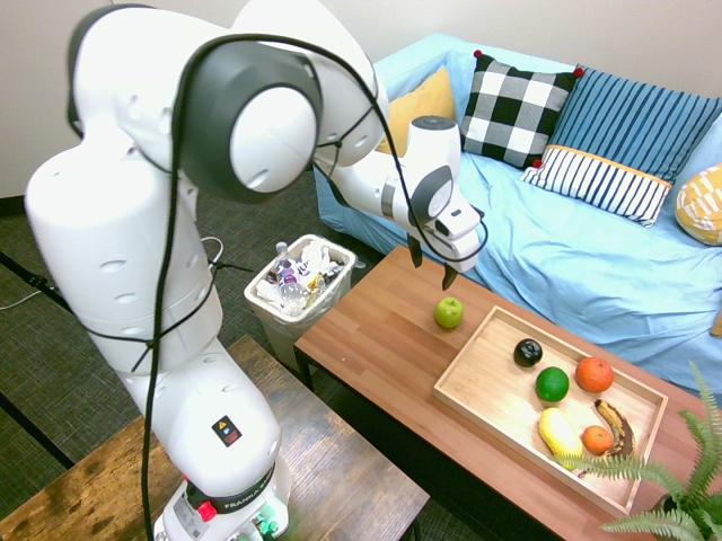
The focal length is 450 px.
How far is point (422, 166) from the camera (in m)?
0.657
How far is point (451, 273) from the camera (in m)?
0.861
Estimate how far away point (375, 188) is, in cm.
67.6
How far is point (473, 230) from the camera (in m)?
0.769
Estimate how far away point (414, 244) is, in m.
0.923
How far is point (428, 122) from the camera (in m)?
0.684
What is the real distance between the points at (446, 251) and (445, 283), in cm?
9.8
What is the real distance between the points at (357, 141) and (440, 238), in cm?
38.4
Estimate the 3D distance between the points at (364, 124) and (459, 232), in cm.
34.5
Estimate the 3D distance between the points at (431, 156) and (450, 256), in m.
0.212
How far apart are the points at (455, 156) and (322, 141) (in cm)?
30.9
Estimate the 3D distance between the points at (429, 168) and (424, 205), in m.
0.056
